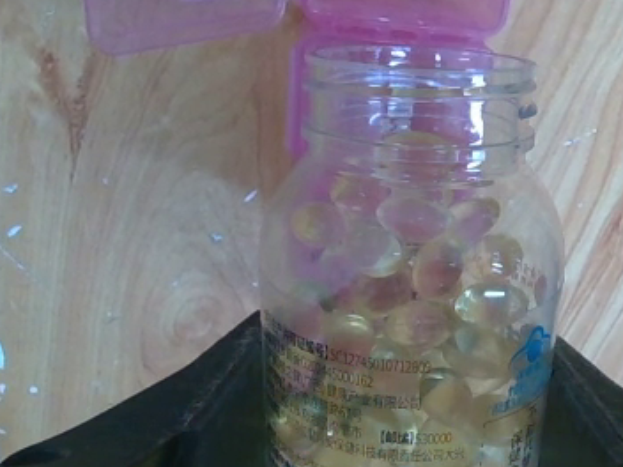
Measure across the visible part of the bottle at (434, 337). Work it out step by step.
Actual size ≈ 4.8 cm
Edges: (264, 337), (553, 337)
Size in the image = 553 − 264 = 289 px
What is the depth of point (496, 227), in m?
0.105
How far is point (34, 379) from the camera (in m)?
0.181
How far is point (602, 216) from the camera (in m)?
0.181
